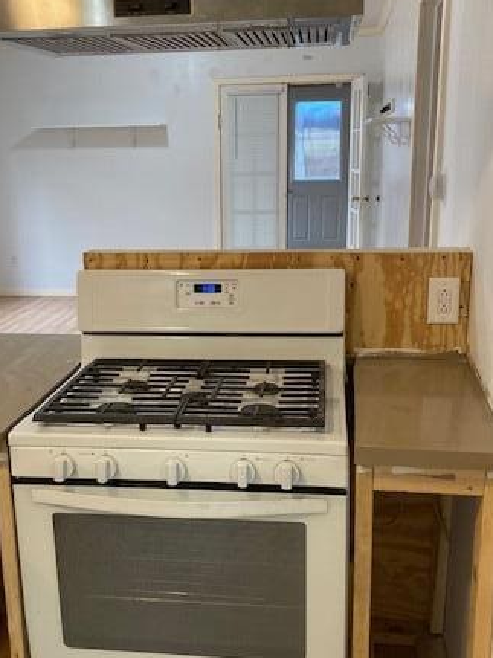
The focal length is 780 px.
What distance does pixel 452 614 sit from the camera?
2118 millimetres

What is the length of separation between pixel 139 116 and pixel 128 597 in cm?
635

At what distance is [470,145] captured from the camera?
218cm

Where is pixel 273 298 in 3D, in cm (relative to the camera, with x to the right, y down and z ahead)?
(7, -8, 208)

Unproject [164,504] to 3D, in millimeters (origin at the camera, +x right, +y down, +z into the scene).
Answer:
(-174, 371, 1634)

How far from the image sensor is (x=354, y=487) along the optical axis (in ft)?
5.38

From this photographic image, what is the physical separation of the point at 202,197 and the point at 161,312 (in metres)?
5.60

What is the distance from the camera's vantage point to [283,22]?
5.94 ft

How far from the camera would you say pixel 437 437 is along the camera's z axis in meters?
1.60

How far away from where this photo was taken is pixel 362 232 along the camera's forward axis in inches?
277

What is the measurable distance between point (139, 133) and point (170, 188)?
1.95 feet

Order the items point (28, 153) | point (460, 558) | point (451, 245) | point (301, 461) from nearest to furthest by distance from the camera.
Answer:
point (301, 461), point (460, 558), point (451, 245), point (28, 153)

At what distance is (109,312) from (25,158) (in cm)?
615

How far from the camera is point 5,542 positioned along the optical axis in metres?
1.73

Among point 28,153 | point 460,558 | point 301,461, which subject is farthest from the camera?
point 28,153

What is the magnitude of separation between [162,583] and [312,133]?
640 centimetres

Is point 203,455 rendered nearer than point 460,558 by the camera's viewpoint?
Yes

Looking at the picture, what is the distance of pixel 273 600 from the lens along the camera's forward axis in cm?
166

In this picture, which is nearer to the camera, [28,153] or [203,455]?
[203,455]

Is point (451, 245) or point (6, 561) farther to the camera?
point (451, 245)

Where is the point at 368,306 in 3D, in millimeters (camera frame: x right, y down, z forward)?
(335, -62, 2178)

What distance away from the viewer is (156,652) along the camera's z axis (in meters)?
1.72

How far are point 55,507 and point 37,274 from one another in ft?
21.7
